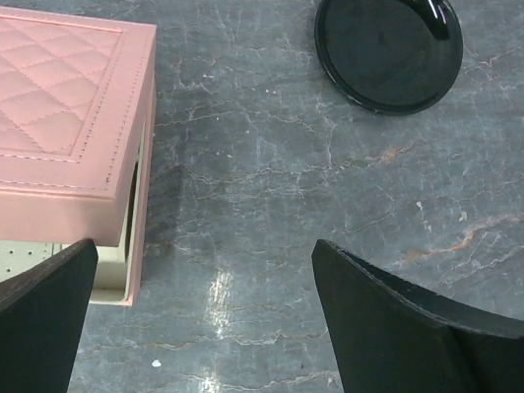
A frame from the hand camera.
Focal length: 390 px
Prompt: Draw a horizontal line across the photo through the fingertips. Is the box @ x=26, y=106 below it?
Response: No

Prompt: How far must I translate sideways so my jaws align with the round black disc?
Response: 184 mm to the right

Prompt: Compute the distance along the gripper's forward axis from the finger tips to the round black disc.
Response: 285 mm

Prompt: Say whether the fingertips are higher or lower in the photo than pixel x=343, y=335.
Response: Higher

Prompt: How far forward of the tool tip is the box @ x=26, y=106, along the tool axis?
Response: 62 mm

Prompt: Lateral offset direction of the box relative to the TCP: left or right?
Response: Left

